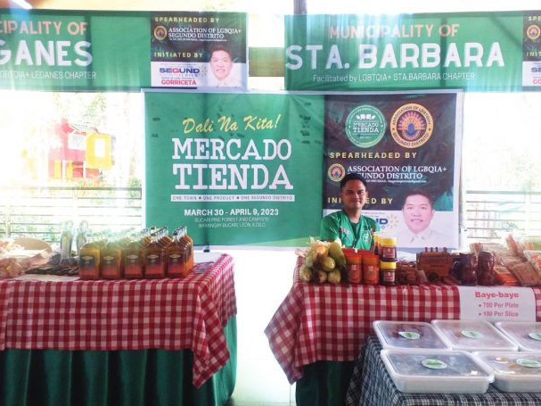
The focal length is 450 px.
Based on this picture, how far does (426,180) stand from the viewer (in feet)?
14.3

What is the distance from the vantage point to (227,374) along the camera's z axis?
2.99 m

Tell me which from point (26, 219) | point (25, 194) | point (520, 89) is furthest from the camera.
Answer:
point (26, 219)

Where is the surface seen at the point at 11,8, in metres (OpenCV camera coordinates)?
(-2.48, -1.86, 4.35)

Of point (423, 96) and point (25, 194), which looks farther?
point (25, 194)

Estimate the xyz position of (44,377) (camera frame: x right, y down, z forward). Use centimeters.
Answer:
(-122, 94, 245)

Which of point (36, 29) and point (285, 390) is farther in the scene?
point (36, 29)

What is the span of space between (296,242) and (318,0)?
2.60 m

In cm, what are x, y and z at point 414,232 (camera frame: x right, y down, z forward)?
(143, 29, 438)

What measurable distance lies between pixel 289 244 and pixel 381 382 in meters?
2.69

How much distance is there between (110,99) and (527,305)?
165 inches

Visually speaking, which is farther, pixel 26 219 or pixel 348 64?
pixel 26 219

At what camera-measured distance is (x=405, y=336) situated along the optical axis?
6.73ft

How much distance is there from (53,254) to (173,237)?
924 millimetres

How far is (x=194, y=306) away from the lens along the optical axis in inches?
93.4

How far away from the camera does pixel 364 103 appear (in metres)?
4.38

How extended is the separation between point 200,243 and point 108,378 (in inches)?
84.6

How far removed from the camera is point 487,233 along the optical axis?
5.68 metres

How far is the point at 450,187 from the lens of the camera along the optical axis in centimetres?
433

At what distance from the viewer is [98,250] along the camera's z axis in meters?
2.51

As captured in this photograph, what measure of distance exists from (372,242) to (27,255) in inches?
97.2

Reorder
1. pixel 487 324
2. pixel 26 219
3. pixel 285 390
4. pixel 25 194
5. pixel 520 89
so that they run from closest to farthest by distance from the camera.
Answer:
pixel 487 324, pixel 285 390, pixel 520 89, pixel 25 194, pixel 26 219

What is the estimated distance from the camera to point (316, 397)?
7.78 feet
